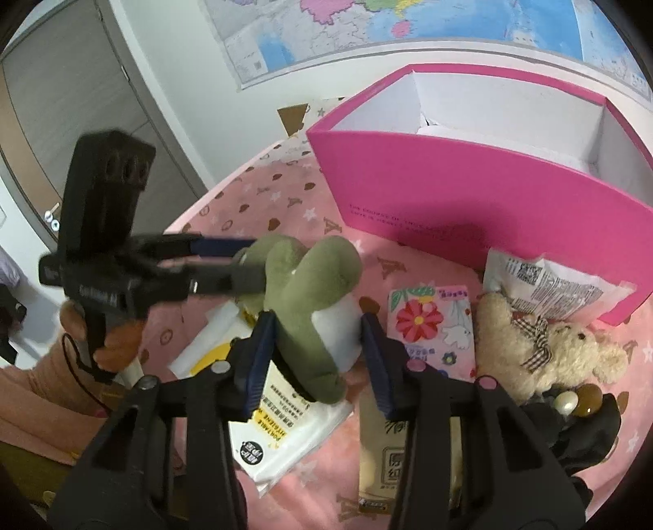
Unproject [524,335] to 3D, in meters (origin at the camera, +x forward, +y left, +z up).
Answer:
(0.097, -0.113, -0.043)

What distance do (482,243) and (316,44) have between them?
0.46 m

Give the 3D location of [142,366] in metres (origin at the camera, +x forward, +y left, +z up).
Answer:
(0.205, 0.188, -0.119)

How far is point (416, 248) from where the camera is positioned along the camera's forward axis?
0.20 m

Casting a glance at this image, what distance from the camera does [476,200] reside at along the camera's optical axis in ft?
0.41

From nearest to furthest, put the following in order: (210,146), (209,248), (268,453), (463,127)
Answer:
(268,453)
(209,248)
(463,127)
(210,146)

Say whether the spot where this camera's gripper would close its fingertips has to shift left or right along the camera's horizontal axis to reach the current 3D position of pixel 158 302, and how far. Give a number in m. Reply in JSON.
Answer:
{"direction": "left", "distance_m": 0.076}

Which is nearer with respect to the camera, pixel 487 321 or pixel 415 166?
pixel 487 321

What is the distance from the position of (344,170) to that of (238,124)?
73.0 centimetres

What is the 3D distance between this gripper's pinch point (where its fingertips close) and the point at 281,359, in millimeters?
28

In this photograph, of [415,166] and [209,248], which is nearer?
[415,166]

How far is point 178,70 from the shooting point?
692 millimetres

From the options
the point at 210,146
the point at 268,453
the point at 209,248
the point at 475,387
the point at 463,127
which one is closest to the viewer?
the point at 475,387

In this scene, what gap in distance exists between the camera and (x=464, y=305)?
12.9 centimetres

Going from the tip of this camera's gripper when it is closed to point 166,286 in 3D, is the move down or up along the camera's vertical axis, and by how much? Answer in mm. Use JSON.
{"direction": "up", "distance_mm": 22}

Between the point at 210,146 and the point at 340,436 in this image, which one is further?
the point at 210,146

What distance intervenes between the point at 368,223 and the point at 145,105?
137.5cm

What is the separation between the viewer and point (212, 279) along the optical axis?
0.397ft

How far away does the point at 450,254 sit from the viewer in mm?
177

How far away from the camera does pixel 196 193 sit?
4.315 ft

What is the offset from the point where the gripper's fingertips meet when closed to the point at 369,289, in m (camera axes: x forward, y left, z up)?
(0.063, -0.040, 0.011)

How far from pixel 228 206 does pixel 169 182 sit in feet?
3.65

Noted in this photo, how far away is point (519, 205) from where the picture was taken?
0.341ft

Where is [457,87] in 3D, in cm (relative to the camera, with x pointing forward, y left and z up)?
(24.1, -18.8, 22.6)

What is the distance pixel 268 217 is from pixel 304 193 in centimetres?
5.4

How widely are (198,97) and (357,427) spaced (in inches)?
42.60

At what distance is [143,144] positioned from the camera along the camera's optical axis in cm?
14.5
